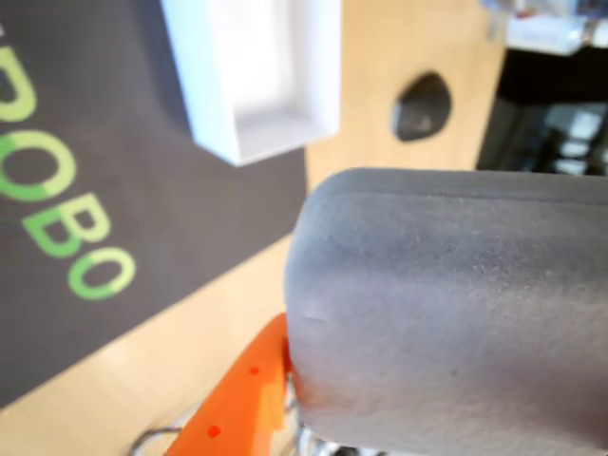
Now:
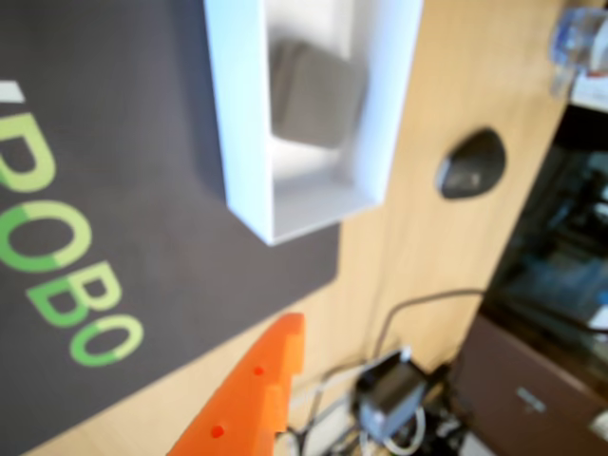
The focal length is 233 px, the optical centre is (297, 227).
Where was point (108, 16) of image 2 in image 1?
out of view
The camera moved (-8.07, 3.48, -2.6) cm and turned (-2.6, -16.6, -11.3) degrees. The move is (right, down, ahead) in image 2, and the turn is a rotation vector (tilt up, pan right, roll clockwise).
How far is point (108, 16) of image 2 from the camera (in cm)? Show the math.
Match in image 1: out of view, so can't triangulate
Estimated depth ≈ 11.0 cm
